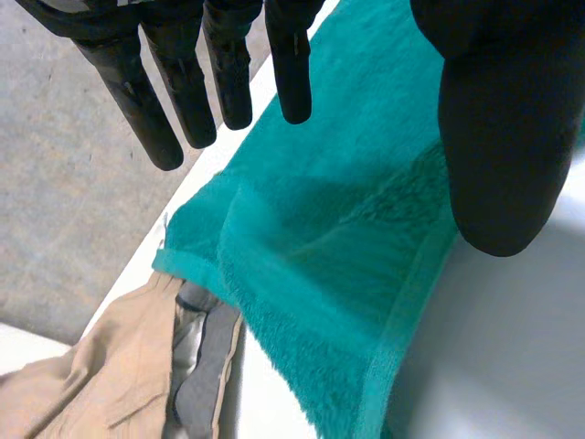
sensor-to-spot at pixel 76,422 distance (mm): 243
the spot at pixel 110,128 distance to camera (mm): 612
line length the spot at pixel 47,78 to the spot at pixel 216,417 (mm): 608
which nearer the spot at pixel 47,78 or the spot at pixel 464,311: spot at pixel 464,311
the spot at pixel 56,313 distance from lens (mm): 643
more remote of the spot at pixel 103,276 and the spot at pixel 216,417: spot at pixel 103,276
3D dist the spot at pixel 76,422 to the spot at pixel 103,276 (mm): 468
